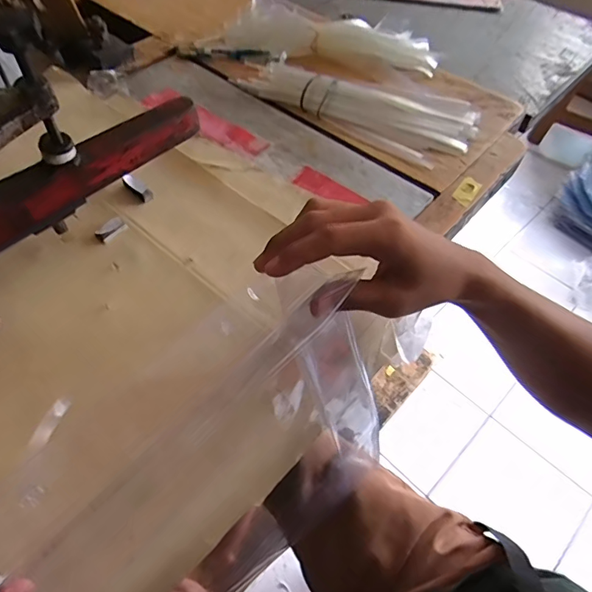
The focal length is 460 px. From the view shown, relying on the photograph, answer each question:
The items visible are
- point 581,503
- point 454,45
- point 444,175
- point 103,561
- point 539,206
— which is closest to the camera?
point 103,561

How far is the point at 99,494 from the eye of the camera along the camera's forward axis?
0.924ft

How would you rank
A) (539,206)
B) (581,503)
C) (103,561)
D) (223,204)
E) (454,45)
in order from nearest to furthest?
1. (103,561)
2. (223,204)
3. (454,45)
4. (581,503)
5. (539,206)

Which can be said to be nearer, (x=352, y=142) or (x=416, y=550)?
(x=416, y=550)

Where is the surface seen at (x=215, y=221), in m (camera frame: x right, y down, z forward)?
(-0.075, -0.070, 0.430)

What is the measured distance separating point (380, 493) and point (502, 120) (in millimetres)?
459

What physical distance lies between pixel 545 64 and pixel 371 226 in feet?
2.05

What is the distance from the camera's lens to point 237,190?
0.46m

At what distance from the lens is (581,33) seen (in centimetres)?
76.9

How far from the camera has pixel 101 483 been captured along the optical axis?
28.5cm

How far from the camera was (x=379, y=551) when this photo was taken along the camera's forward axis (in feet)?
1.48

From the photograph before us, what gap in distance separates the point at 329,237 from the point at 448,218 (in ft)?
0.76

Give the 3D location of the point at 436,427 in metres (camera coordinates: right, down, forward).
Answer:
(0.437, 0.409, 1.429)

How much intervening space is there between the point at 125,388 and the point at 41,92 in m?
0.21

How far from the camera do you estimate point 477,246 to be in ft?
7.69

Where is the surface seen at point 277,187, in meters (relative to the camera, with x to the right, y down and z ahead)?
(-0.019, -0.110, 0.463)

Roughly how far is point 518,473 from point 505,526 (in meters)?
0.17

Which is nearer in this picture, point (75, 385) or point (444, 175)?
point (75, 385)

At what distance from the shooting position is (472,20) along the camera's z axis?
0.80 m

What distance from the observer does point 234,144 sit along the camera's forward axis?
19.79 inches

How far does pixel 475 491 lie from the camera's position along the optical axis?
4.598 ft

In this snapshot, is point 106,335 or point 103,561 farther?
point 106,335

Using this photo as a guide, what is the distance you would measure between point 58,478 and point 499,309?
31.7 centimetres
